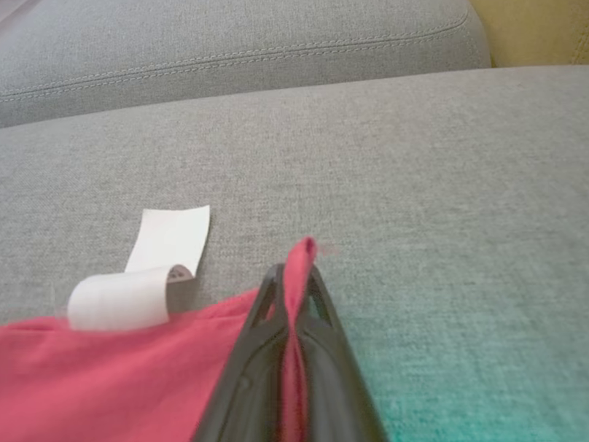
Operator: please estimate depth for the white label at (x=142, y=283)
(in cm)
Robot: roughly 10.1 centimetres
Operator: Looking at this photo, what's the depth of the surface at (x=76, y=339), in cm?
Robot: roughly 9.5 centimetres
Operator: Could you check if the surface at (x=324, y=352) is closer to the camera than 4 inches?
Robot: yep
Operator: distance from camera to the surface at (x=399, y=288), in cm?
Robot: roughly 10.3 centimetres
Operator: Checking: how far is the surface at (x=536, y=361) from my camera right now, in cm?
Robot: roughly 8.7 centimetres
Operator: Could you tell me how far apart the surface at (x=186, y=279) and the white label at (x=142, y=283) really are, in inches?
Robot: roughly 0.5 inches
